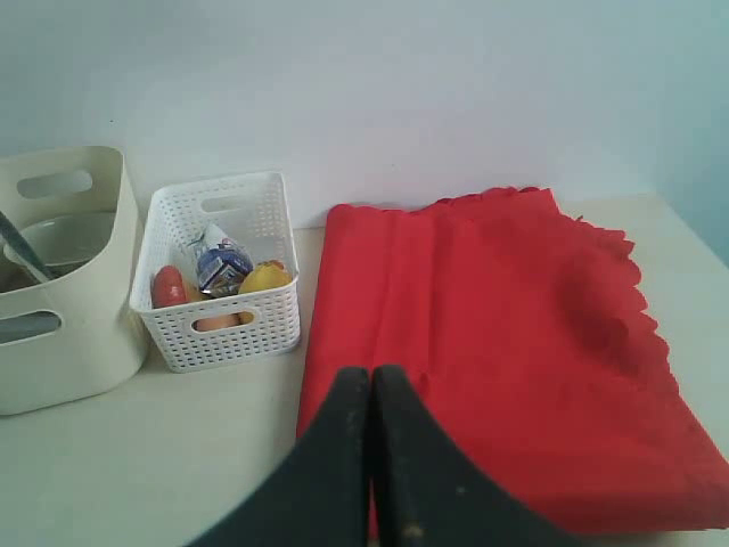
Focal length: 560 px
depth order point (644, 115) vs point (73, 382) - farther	point (644, 115)
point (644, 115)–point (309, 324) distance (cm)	43.9
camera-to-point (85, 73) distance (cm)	57.2
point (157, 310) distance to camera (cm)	47.5
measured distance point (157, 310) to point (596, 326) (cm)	38.5
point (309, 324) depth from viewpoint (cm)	57.0
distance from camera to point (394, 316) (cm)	54.6
